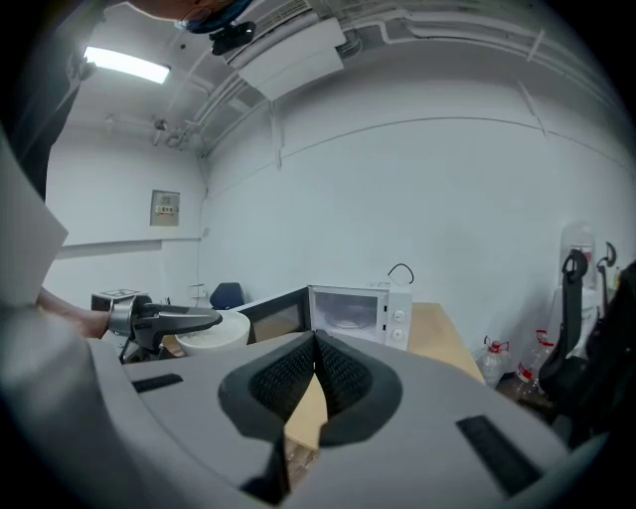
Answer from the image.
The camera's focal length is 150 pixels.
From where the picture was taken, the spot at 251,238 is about 156.1 cm away.
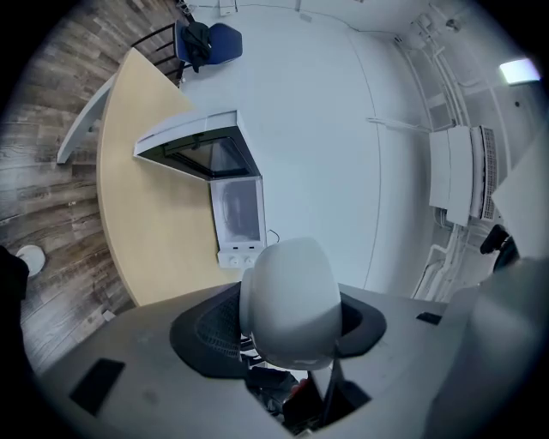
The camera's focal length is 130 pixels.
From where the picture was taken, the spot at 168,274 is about 27.0 cm away.
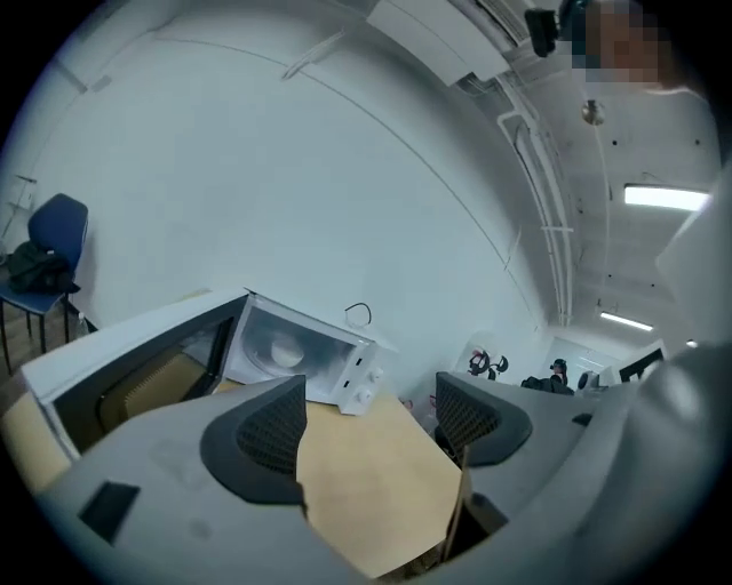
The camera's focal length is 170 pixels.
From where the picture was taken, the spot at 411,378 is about 132.9 cm away.
